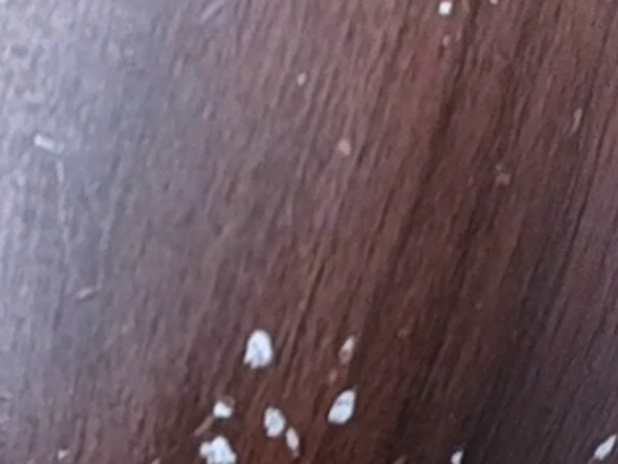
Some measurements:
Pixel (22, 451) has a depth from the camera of 8 cm.
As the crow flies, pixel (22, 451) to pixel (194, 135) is 5 cm.
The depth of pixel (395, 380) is 8 cm.
